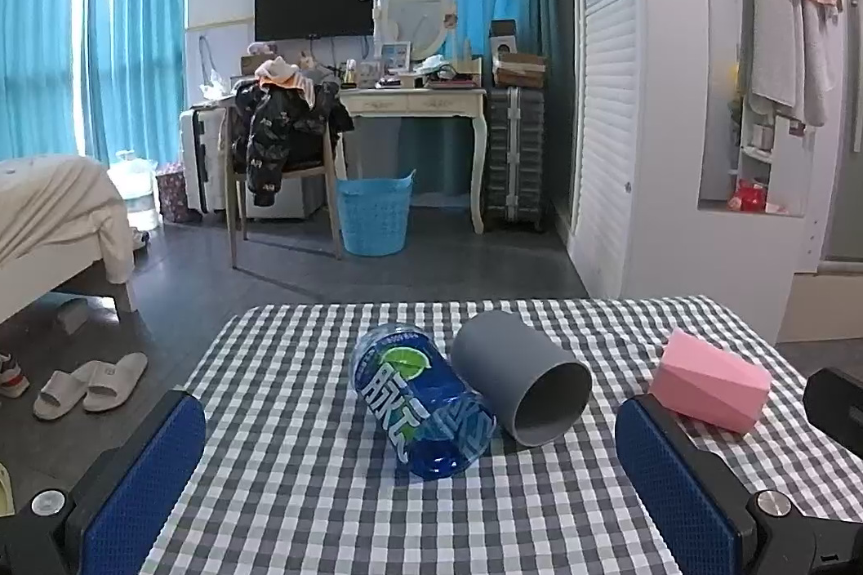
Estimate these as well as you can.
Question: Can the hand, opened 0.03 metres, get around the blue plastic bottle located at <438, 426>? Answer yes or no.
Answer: No.

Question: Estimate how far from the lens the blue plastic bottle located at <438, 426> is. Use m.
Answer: 0.290 metres.

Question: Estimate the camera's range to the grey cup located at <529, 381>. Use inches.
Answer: 12.4 inches.

